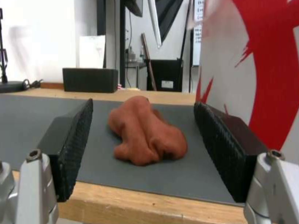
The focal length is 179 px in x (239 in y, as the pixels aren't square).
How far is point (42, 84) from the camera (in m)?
0.893
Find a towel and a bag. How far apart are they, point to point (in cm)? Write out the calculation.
Towel: pixel (144, 131), depth ≈ 27.4 cm
Bag: pixel (264, 63), depth ≈ 21.4 cm
Offset in the image plane ≈ 15.5 cm
Depth offset = 27.4 − 21.4 = 6.0 cm
Total distance = √(offset in the image plane² + depth offset²) = √(15.5² + 6.0²) = 16.6 cm
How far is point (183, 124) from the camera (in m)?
0.404
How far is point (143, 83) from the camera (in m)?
2.550
